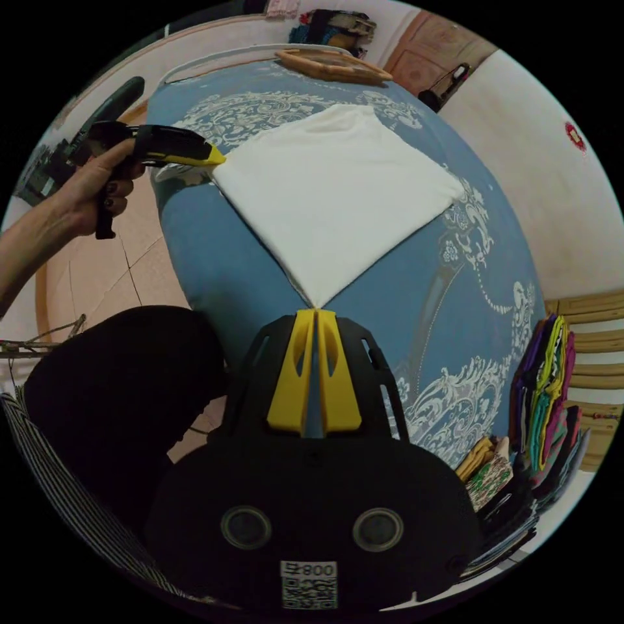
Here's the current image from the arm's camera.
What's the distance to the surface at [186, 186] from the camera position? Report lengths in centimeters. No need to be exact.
27
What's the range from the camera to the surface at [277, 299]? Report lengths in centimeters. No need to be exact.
29
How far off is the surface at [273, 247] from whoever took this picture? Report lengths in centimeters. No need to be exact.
28
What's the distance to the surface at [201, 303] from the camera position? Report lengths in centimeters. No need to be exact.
27
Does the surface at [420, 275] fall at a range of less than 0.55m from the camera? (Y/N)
Y.
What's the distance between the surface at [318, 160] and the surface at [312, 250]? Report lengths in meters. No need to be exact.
0.23
